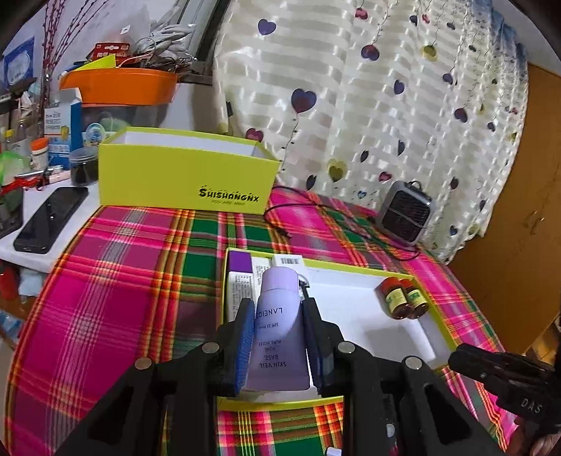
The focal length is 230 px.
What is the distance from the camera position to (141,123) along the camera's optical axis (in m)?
0.416

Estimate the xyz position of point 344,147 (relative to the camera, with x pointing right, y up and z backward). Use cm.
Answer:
(19.8, 25.3, -65.6)

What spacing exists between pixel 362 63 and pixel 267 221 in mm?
595

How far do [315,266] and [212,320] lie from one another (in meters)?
0.130

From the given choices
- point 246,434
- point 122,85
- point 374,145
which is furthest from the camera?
point 374,145

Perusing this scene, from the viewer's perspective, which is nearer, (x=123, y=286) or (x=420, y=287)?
(x=123, y=286)

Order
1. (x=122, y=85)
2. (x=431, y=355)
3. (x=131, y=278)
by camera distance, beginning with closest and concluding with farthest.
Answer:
(x=131, y=278)
(x=431, y=355)
(x=122, y=85)

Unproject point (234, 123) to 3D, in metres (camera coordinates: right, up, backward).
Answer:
(-0.114, 0.264, -0.516)

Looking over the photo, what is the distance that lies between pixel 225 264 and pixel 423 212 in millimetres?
444

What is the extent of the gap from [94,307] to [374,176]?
81.3 cm

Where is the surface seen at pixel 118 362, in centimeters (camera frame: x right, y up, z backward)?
(-12.7, -10.2, -11.7)

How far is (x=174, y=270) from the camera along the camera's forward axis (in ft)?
0.719

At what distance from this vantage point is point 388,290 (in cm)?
27.3

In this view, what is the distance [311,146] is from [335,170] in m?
0.172

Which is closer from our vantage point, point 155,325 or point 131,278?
point 155,325

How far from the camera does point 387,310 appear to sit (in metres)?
0.264

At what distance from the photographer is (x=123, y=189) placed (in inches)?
10.47

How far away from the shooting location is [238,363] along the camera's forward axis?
0.070m

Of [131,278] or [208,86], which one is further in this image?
[208,86]

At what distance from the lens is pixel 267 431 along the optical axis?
0.114 meters

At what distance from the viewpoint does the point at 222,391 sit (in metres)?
0.060

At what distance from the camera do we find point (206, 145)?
40.9 cm

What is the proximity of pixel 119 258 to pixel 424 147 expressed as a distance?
3.081 ft
